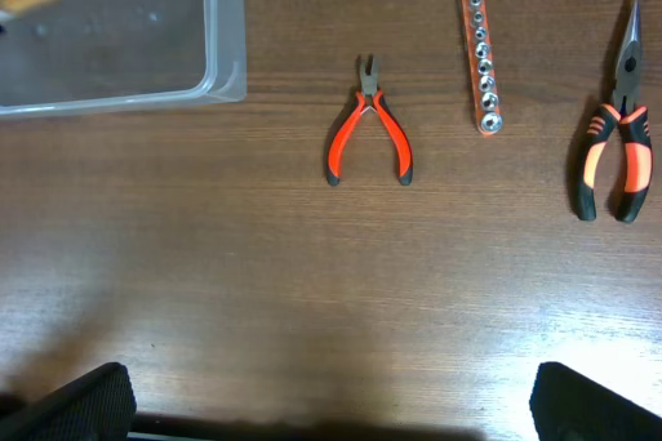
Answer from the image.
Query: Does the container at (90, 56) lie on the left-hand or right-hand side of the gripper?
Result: That's left.
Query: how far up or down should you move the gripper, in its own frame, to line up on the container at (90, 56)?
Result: Shift 5.9 cm up.
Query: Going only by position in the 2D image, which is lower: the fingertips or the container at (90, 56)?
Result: In the 2D image, the fingertips appear lower than the container at (90, 56).
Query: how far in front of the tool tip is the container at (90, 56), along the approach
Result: About 36.3 cm, forward only.
